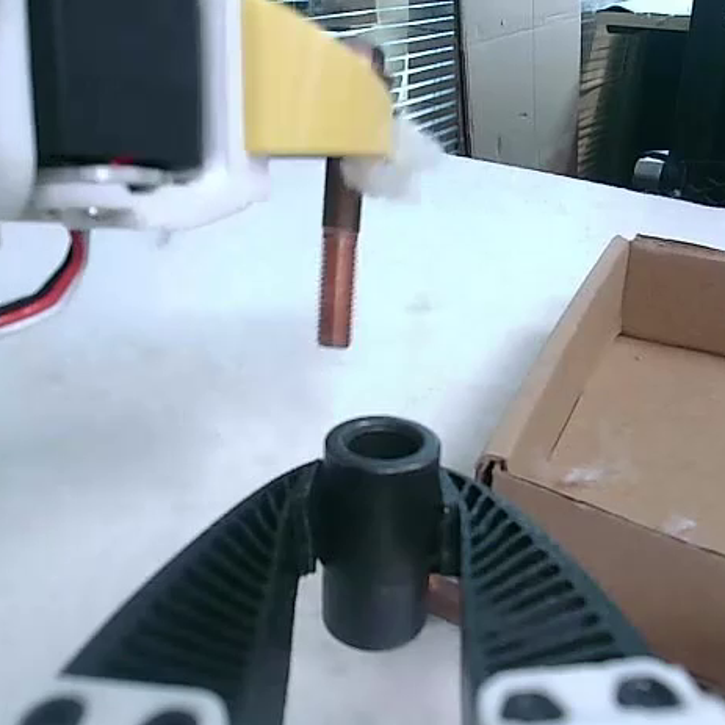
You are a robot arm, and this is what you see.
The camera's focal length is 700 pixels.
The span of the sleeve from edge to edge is 22 millimetres.
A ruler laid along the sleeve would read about 40 millimetres.
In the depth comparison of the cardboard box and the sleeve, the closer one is the sleeve.
